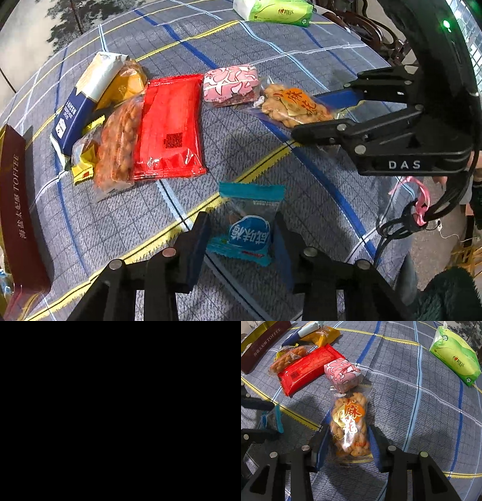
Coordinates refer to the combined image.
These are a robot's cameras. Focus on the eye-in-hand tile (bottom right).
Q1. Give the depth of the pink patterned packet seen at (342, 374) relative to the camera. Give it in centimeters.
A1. 12.7 centimeters

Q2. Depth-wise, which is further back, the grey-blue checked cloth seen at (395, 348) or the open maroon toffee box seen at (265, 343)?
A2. the open maroon toffee box

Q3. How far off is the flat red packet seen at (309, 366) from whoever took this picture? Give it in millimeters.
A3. 161 millimeters

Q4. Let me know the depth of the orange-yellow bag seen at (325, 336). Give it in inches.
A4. 7.2 inches

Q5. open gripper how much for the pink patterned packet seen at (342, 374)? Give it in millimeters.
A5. 39 millimeters

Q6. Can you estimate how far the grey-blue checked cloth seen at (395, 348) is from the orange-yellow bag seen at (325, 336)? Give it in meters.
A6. 0.137 meters

